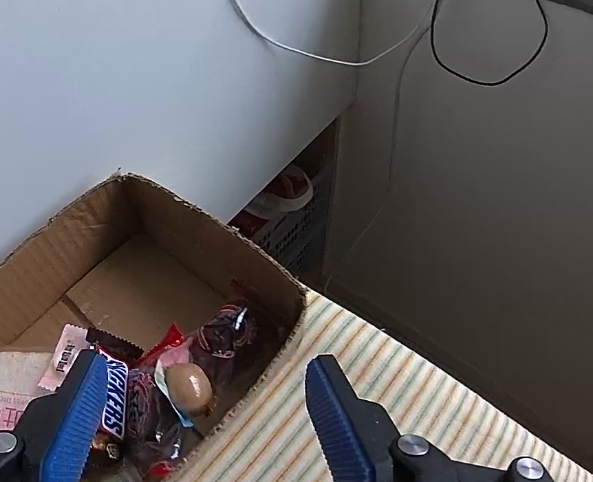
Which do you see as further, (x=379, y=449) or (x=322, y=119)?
(x=322, y=119)

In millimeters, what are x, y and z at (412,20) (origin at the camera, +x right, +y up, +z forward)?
(157, 269, 465)

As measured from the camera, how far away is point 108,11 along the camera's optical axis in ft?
0.734

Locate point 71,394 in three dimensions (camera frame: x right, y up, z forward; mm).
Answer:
(-49, -35, 81)

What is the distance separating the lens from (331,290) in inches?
39.39

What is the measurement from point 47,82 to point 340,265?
759mm

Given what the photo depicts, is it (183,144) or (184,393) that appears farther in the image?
(183,144)

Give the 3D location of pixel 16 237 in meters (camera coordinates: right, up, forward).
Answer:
(-0.188, 0.004, 0.243)

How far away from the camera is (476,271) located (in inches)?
26.28

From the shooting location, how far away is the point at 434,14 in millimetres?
415

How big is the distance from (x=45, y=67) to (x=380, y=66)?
44.8 cm

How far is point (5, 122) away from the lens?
0.200 m

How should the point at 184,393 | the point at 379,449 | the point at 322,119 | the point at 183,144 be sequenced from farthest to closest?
1. the point at 322,119
2. the point at 183,144
3. the point at 184,393
4. the point at 379,449

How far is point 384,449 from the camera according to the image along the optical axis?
0.077 m

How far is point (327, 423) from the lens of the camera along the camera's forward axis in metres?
0.095

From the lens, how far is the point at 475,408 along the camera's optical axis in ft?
0.788

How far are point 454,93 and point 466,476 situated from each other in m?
0.515

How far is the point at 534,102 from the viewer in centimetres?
43.4

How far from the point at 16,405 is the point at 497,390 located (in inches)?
35.44

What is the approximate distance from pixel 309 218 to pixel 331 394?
2.233 ft

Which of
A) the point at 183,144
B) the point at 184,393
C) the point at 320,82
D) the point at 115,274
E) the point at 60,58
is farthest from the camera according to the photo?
the point at 320,82

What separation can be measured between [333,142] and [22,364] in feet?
1.924

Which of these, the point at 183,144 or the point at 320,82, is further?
the point at 320,82
